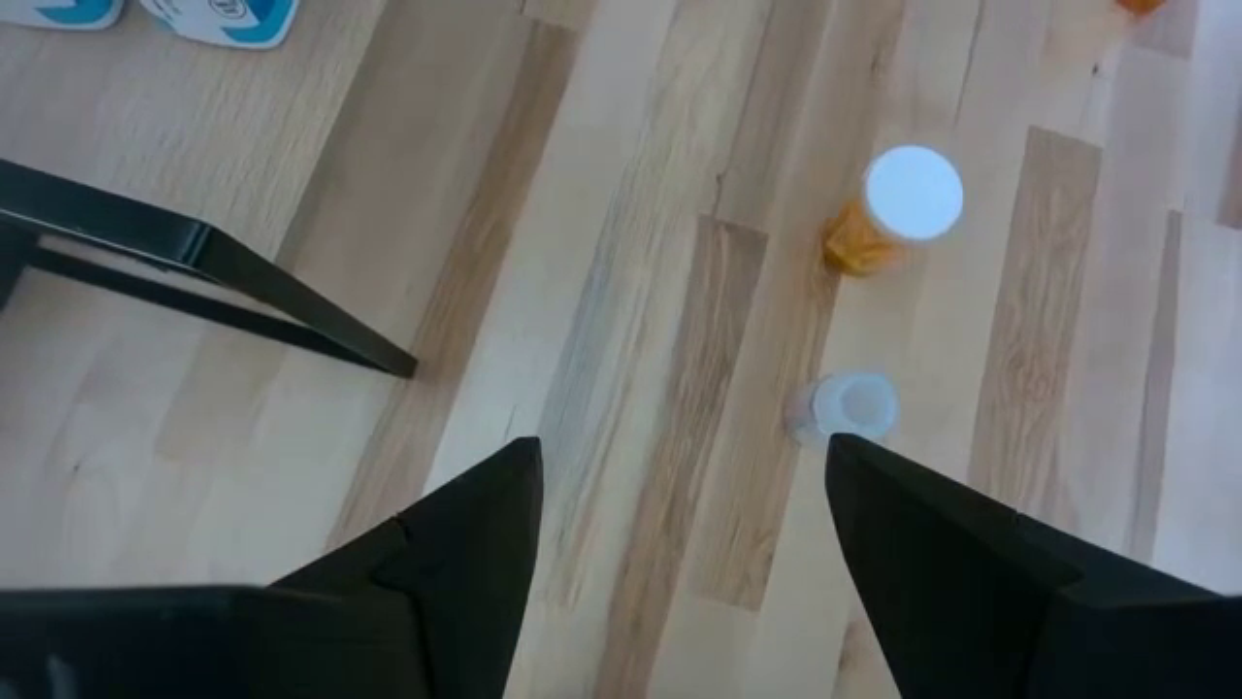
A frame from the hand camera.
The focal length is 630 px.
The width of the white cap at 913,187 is 0.046 m.
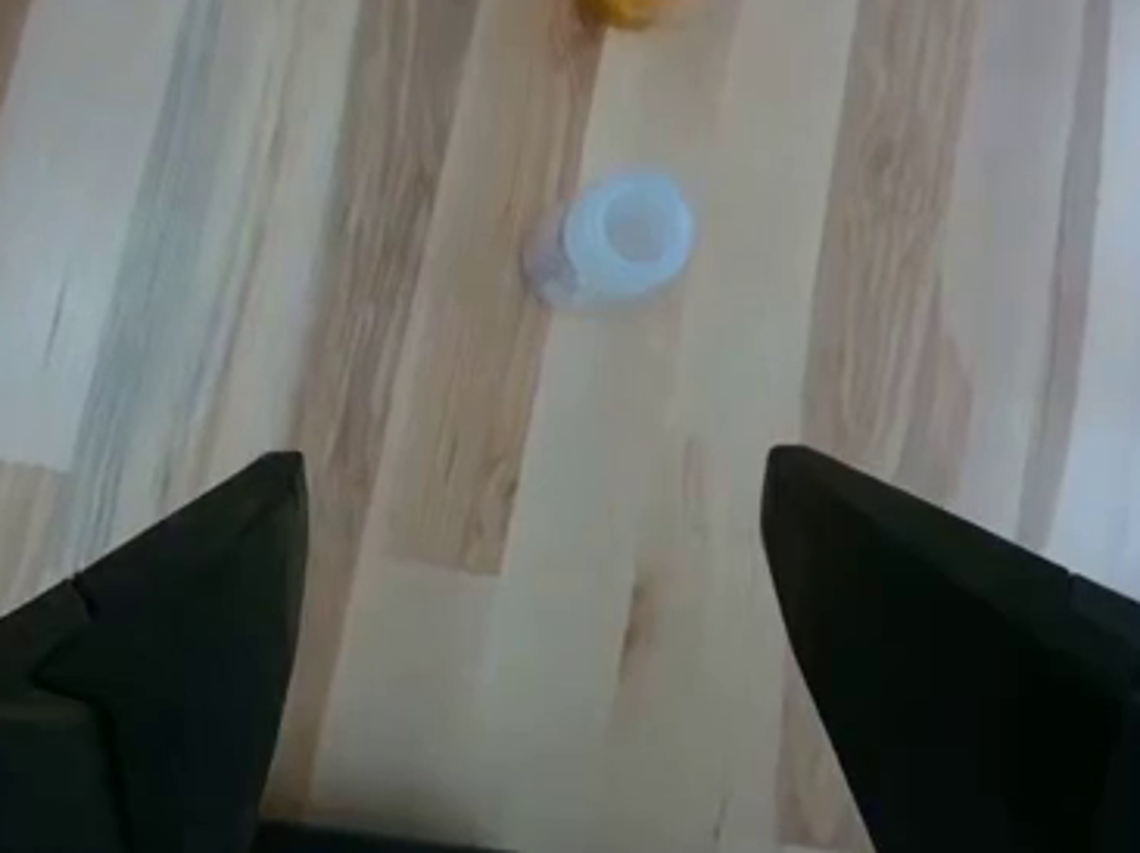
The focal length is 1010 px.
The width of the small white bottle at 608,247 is 0.031 m.
